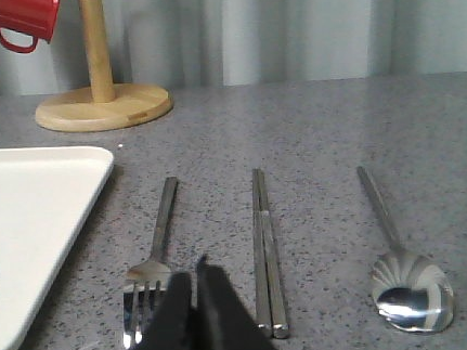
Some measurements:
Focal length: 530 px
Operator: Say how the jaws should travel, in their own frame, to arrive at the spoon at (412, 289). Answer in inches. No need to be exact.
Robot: right by 4, down by 3 and forward by 5
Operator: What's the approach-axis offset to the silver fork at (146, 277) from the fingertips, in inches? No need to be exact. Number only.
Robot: 6
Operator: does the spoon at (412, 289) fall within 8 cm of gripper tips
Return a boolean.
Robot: False
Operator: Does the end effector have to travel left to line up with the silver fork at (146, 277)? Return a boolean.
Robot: True
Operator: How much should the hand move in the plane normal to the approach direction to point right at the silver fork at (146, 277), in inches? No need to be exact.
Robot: left by 1 and down by 3
